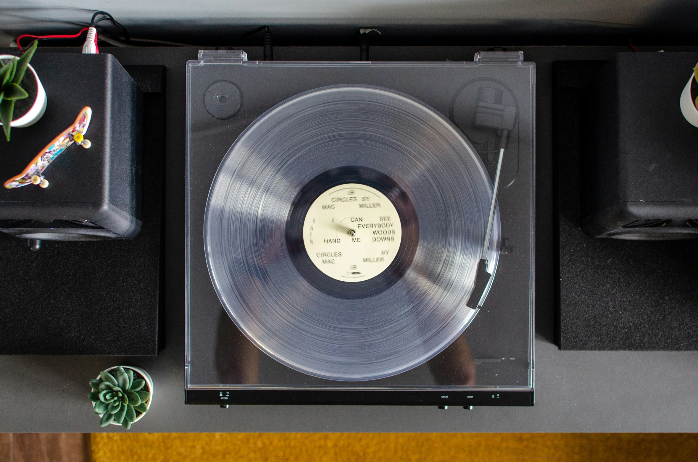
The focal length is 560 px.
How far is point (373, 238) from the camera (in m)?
0.582
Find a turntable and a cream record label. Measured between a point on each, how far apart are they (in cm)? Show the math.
Turntable: at (362, 232), depth ~ 58.3 cm
Cream record label: at (352, 232), depth ~ 58.1 cm
Offset in the image plane ~ 1.0 cm
Depth offset = 58.3 - 58.1 = 0.2 cm
Distance = sqrt(offset in the image plane**2 + depth offset**2) = sqrt(1.0**2 + 0.2**2) = 1.0 cm
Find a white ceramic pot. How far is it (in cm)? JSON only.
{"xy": [146, 382], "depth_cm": 60.9}
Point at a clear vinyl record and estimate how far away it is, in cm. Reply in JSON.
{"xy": [348, 232], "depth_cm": 58.1}
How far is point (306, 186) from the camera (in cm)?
57.6
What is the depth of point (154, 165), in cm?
62.5
